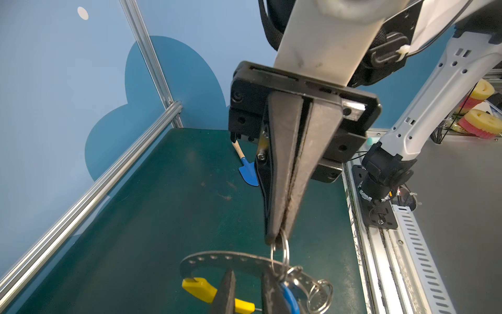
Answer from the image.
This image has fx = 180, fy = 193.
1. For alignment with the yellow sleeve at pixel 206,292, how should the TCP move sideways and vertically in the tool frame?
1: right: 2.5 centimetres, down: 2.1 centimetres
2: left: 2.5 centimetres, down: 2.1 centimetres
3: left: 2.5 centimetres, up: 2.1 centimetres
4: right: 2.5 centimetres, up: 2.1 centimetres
2
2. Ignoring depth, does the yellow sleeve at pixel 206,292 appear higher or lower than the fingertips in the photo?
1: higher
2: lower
2
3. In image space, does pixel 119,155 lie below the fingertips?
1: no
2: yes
1
